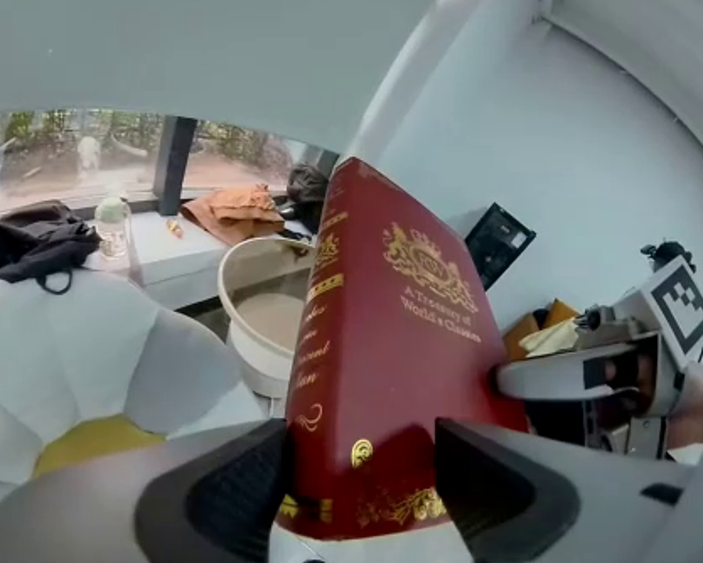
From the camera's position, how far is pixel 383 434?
84 millimetres

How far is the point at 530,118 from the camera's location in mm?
1599

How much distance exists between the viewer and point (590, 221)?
1.563m

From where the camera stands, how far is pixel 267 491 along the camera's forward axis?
60 mm

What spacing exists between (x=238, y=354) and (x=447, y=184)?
2052 millimetres

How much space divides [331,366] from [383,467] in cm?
4.2

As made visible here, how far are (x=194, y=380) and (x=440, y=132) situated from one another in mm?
2106

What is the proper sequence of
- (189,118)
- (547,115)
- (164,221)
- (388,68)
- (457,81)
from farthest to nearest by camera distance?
1. (547,115)
2. (457,81)
3. (388,68)
4. (164,221)
5. (189,118)

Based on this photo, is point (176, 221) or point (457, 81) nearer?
point (176, 221)

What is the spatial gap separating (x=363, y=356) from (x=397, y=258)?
5.9 cm

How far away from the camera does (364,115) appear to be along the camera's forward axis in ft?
4.288

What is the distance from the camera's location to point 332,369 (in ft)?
0.294

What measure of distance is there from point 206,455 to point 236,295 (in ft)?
3.508

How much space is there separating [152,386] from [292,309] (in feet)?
2.208

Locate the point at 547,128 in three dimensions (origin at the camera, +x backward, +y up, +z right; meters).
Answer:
(-1.559, 1.250, 1.531)

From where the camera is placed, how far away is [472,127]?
1.825m

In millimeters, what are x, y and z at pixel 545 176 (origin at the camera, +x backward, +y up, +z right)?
(-1666, 875, 1537)

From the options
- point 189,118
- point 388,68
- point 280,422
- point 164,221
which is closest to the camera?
point 280,422

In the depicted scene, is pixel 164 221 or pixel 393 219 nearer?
pixel 393 219

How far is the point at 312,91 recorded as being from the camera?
3.127 ft

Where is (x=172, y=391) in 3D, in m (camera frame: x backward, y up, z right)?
(-0.515, -0.262, -0.439)

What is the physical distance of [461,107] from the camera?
64.86 inches

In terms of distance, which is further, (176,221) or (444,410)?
(176,221)
